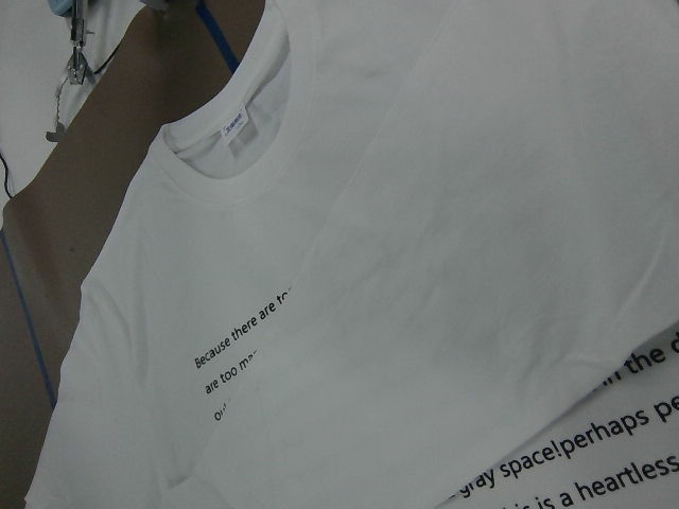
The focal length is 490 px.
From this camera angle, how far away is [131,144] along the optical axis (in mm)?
470

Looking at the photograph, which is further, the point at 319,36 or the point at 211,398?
the point at 211,398

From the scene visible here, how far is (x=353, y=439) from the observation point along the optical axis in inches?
12.81

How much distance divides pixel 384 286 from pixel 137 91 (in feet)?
1.046

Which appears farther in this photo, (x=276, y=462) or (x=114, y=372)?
(x=114, y=372)

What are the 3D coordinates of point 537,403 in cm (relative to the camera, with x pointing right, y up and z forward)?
(10.5, -8.1, 26.3)

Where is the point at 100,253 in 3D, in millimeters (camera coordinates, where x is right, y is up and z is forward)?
(-241, -1, 492)

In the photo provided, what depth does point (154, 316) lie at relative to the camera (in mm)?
442

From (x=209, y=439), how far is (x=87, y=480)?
0.628 ft

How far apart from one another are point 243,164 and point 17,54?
681 millimetres

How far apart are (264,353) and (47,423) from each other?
1.099 feet

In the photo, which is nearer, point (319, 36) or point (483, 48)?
point (483, 48)

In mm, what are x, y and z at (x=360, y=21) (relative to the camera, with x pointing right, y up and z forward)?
(13, 157, 333)

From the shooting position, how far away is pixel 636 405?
0.783 feet

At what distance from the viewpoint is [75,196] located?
1.704 feet

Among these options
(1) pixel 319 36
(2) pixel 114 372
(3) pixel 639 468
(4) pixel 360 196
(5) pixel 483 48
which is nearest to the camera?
(3) pixel 639 468

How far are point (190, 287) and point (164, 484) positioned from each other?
17.4cm

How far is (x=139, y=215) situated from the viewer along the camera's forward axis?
1.502 feet

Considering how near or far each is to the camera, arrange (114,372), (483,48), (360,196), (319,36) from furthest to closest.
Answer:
(114,372)
(319,36)
(360,196)
(483,48)

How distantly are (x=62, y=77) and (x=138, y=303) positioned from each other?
434 millimetres

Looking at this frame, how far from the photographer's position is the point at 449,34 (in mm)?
297

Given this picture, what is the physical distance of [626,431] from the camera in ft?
0.790

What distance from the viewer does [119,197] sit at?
1.568 feet
